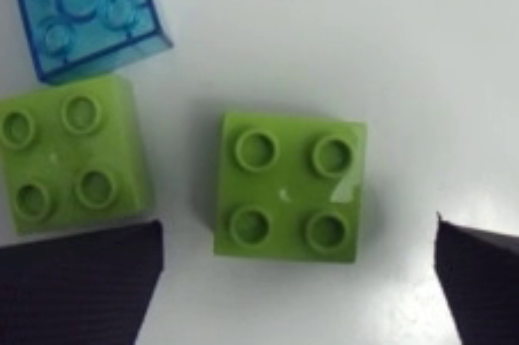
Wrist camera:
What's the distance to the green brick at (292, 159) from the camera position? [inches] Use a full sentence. In camera coordinates, the green brick at (292, 159) has a depth of 4.4in.
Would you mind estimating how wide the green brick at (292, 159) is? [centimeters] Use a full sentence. The estimated width of the green brick at (292, 159) is 3.0cm.
